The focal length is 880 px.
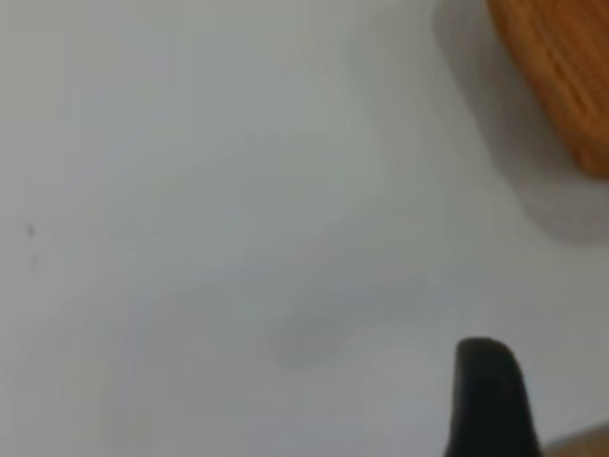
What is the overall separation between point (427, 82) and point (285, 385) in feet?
0.705

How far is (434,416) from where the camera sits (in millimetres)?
455

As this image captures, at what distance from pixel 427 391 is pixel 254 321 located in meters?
0.101

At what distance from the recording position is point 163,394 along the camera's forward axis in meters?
0.470

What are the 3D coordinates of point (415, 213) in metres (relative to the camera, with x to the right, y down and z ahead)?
(0.065, -0.009, 0.511)

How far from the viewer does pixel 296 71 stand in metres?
0.563

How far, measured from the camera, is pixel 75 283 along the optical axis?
1.647 feet

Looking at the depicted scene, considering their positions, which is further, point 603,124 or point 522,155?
point 522,155

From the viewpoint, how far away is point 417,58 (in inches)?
22.17

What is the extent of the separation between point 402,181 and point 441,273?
0.064m

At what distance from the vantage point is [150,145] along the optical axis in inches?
21.33

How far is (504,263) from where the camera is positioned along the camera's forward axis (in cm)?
49.3

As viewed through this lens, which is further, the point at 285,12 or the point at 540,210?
the point at 285,12

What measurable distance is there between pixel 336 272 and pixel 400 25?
0.184 m

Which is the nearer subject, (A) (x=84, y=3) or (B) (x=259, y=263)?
(B) (x=259, y=263)

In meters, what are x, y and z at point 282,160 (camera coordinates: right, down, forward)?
(-0.014, -0.042, 0.533)

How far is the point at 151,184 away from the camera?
1.737 ft

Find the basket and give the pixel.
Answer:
[595, 89]
